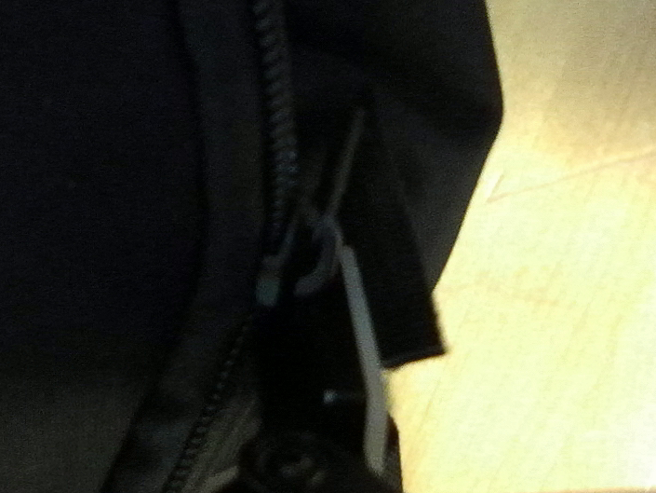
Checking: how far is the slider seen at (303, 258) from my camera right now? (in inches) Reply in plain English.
About 5.8 inches from the camera.
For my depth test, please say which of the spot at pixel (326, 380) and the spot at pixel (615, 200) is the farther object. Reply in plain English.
The spot at pixel (615, 200) is the farther one.
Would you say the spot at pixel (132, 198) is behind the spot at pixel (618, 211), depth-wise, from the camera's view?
no
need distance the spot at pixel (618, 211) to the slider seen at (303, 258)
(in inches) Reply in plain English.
My estimate is 2.8 inches.
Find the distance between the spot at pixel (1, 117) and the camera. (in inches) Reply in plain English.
About 5.5 inches from the camera.
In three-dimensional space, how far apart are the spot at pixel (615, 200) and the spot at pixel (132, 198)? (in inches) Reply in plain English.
That's roughly 3.6 inches.
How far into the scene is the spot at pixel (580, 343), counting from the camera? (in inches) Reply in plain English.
Somewhere near 8.0 inches.
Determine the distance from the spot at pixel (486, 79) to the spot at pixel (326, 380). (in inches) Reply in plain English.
roughly 3.4 inches
